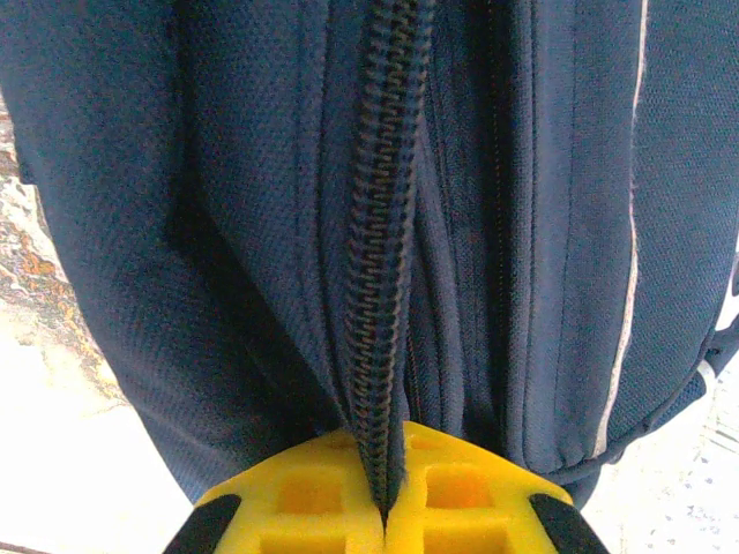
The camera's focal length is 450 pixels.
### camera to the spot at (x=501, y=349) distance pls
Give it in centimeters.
10.7

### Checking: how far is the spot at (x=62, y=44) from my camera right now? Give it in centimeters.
6.2

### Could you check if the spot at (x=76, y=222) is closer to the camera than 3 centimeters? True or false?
False

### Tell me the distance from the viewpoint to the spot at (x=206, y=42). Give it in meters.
0.065

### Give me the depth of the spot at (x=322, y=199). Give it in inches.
2.7

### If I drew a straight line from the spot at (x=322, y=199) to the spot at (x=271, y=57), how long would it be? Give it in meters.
0.021

